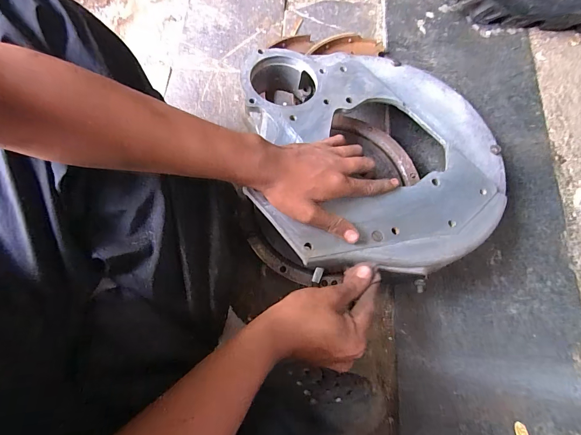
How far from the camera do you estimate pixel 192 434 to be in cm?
24.7

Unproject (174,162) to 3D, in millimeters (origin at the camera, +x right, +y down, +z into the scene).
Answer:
(-112, -53, 320)

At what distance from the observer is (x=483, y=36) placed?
66.3cm

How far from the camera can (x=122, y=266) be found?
1.199ft

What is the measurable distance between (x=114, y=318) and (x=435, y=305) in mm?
433

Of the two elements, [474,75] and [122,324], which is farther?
[474,75]

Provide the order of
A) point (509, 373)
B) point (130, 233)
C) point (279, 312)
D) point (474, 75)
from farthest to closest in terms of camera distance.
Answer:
point (474, 75) → point (509, 373) → point (130, 233) → point (279, 312)

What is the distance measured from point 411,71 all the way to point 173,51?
0.450 m

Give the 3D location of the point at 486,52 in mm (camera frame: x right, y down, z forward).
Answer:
(385, -323, 651)

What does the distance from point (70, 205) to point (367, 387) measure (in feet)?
1.244

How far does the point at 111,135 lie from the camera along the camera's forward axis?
11.40 inches

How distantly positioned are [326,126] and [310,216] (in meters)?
0.153

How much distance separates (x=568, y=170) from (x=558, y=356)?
310 mm

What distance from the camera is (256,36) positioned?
665 millimetres

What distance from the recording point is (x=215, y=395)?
268 millimetres

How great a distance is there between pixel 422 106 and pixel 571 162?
1.019ft

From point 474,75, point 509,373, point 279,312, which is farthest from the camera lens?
point 474,75

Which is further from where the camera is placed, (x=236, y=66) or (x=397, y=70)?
(x=236, y=66)

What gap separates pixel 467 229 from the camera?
413 millimetres

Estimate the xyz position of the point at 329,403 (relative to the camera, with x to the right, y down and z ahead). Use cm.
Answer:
(4.3, 20.6, 36.7)

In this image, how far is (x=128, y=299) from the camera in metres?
0.374

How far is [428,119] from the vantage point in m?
0.487
